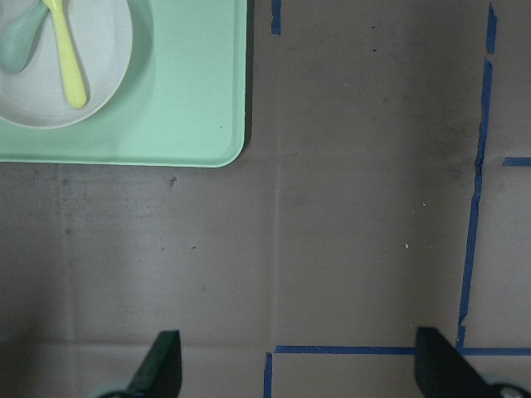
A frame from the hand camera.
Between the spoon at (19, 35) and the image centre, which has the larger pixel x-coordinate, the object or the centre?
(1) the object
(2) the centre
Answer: (2)
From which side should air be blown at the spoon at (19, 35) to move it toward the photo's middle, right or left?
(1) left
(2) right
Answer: (1)
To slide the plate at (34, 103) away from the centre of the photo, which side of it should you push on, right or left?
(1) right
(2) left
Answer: (1)
